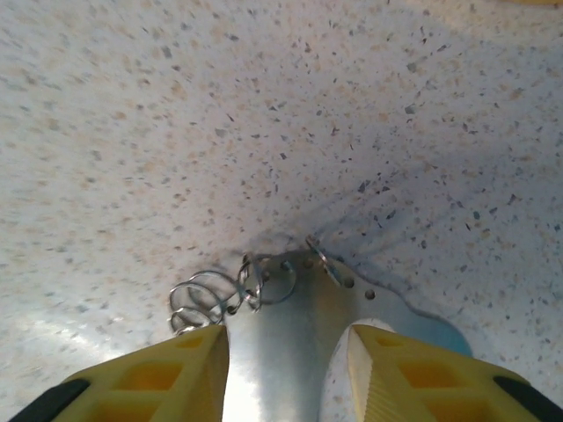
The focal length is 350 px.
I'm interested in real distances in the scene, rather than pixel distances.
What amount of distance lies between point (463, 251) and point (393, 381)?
95mm

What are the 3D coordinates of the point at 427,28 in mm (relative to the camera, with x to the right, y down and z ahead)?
(59, -76, 138)

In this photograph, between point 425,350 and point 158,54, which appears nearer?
point 425,350

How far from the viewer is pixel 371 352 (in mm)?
73

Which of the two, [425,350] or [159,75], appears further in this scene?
[159,75]

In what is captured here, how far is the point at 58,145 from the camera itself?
0.470ft

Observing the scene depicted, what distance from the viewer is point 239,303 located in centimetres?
14.3

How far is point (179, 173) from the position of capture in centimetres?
14.2

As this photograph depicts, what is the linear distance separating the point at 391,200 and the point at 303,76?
2.45 inches

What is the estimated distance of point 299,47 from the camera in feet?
0.459

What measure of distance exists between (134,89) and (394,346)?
136mm

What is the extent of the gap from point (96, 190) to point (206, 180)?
0.153 feet

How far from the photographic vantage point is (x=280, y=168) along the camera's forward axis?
14.1cm

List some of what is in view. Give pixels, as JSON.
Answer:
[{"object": "keyring", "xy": [293, 283]}]

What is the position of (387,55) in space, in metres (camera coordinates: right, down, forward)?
(0.043, -0.065, 0.139)

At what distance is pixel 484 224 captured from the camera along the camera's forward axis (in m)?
0.140

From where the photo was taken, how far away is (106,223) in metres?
0.144
